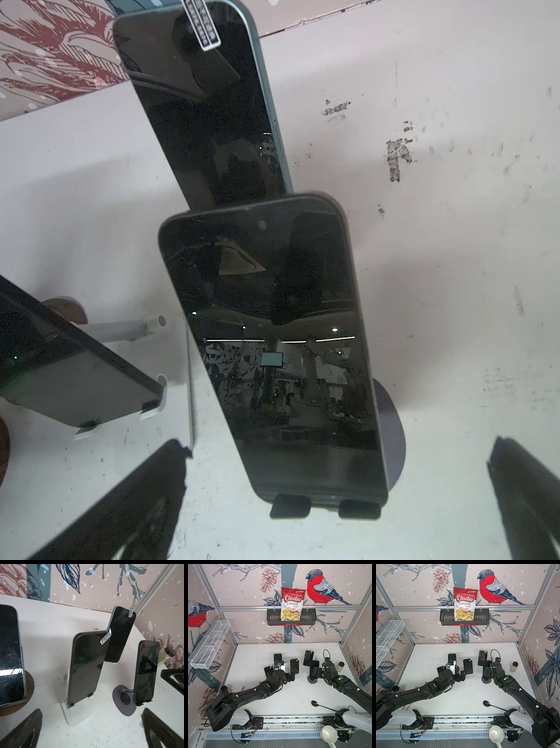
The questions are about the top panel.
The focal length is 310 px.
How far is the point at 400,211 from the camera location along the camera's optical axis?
0.857ft

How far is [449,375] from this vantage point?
0.675 feet

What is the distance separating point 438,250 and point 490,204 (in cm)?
5.8

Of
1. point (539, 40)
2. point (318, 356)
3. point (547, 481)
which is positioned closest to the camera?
point (547, 481)

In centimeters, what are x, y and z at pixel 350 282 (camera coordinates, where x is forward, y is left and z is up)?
(10.8, -2.6, -0.1)

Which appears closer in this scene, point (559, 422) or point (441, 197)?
point (559, 422)

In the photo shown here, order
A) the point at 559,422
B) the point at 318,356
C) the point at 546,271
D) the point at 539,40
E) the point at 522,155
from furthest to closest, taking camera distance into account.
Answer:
the point at 539,40
the point at 522,155
the point at 546,271
the point at 559,422
the point at 318,356

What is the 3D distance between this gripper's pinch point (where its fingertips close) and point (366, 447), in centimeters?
5.5

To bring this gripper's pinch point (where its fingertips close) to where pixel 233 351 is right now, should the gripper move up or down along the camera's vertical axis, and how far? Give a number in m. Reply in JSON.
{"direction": "up", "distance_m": 0.021}

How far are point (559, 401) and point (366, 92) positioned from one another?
0.312m

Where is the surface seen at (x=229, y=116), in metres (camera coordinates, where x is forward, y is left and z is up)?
(0.162, 0.024, 0.076)

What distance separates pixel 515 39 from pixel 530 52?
22 millimetres

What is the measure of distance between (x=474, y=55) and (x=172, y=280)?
0.354 meters

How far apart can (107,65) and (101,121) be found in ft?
0.330

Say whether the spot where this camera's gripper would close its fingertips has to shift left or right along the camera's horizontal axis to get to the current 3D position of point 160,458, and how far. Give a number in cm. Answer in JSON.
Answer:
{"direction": "left", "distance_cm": 4.8}

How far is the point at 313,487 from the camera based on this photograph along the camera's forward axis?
0.159 m

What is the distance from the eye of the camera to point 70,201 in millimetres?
424

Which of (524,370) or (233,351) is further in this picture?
(524,370)

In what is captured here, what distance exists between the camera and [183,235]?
12.1cm

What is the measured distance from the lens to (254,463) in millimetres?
164

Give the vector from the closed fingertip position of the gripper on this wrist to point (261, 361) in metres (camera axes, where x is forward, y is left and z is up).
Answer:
(0.043, 0.024, 0.017)

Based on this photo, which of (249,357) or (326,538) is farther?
(326,538)

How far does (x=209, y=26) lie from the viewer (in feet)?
0.459

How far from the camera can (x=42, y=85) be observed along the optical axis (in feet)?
1.757

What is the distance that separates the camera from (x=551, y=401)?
0.177 m

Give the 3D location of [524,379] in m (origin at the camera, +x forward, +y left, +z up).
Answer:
(0.187, -0.165, -0.064)

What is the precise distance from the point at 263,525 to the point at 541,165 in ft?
1.109
